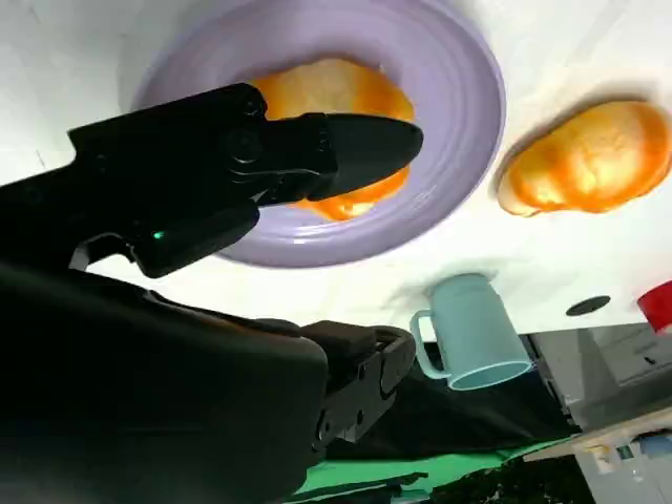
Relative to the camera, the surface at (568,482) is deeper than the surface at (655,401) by 169.5 cm.
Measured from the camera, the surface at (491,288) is 41.3 cm away.
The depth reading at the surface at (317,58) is 18.8 cm.
